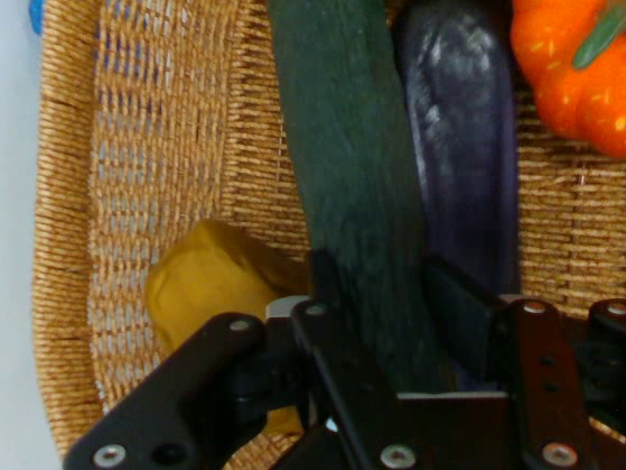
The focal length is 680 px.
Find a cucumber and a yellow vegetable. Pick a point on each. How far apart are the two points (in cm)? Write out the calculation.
Cucumber: at (347, 122), depth ~ 19.9 cm
Yellow vegetable: at (220, 270), depth ~ 25.7 cm
Offset in the image plane ~ 6.4 cm
Depth offset = 25.7 - 19.9 = 5.8 cm
Straight-line distance = sqrt(offset in the image plane**2 + depth offset**2) = sqrt(6.4**2 + 5.8**2) = 8.6 cm
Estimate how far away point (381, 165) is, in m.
0.20
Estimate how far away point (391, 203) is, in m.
0.19
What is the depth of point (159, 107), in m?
0.30
